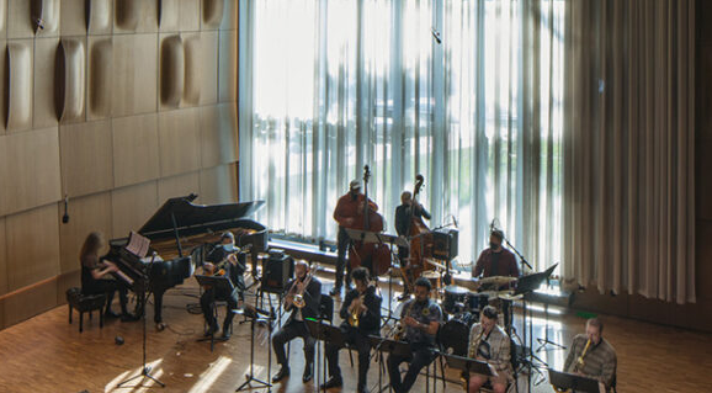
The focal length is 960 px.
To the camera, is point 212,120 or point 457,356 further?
point 212,120

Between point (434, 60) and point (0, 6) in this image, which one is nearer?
point (0, 6)

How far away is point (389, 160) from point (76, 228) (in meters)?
4.60

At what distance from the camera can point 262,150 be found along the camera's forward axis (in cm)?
1563

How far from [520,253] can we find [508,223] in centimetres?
45

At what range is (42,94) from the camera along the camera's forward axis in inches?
483

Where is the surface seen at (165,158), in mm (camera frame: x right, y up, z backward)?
(-2850, 570, -14322)

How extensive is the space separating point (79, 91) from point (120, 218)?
6.55 ft

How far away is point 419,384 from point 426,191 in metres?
4.17

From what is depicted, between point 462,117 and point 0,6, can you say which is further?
point 462,117

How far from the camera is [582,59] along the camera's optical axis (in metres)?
12.4

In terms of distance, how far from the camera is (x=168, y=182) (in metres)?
14.5

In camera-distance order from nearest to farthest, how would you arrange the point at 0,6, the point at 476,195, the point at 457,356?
the point at 457,356
the point at 0,6
the point at 476,195

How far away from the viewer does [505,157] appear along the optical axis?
13.3 meters

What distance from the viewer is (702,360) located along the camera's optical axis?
11.1 metres

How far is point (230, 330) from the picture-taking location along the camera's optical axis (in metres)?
12.0

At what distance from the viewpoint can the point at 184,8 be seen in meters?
14.3

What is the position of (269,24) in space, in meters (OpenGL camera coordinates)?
(-1.38, 2.73, -15.22)

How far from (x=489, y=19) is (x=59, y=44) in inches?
225

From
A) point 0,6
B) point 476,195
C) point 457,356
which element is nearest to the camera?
point 457,356

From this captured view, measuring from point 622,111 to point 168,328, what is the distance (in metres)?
6.41

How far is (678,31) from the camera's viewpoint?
11.7 meters

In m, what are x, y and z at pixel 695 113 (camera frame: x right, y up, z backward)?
(4.16, 1.01, -11.77)
